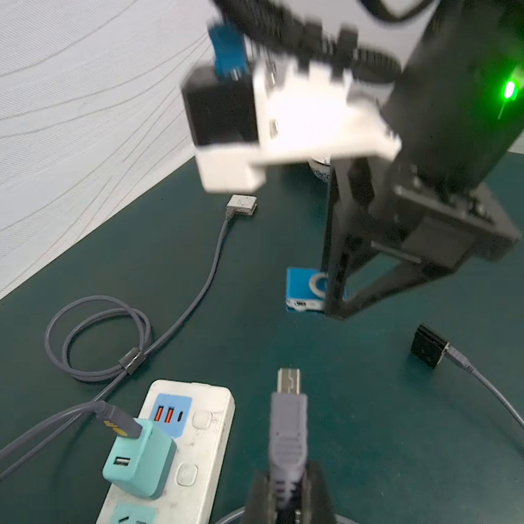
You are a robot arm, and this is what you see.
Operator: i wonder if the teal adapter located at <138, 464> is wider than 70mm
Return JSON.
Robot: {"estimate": false}
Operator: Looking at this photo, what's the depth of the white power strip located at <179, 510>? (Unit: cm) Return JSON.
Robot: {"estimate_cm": 25.3}
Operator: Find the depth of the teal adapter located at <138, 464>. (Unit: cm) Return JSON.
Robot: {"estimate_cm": 23.2}
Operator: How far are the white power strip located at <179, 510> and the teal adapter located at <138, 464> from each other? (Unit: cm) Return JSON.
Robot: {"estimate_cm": 5.2}
